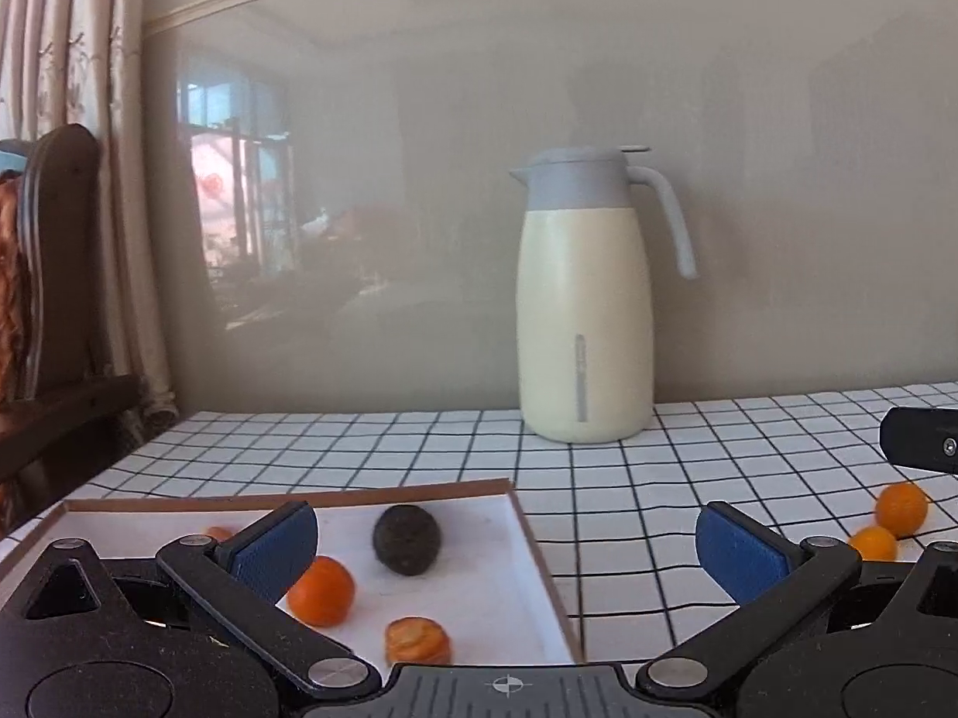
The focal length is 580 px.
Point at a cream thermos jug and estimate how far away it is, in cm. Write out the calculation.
Position in the image: (585, 297)
Edge pixels: (603, 149), (610, 442)
Size in the image = √((610 − 603)² + (442 − 149)²) = 293 px
Physical size ≈ 26.8 cm
Depth = focal length × physical size / size in the image = 580 × 26.8 / 293 = 53.1 cm
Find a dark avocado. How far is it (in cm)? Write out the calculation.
Position in the image: (406, 541)
Edge pixels: (378, 516), (435, 561)
Size in the image = √((435 − 378)² + (561 − 516)²) = 73 px
Physical size ≈ 4.4 cm
Depth = focal length × physical size / size in the image = 580 × 4.4 / 73 = 35.0 cm
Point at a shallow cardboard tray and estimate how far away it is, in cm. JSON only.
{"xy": [537, 575], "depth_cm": 27.2}
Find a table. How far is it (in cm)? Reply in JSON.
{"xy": [703, 451], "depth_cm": 49.6}
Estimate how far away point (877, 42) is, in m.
0.535
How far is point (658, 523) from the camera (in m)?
0.385
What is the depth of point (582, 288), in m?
0.504
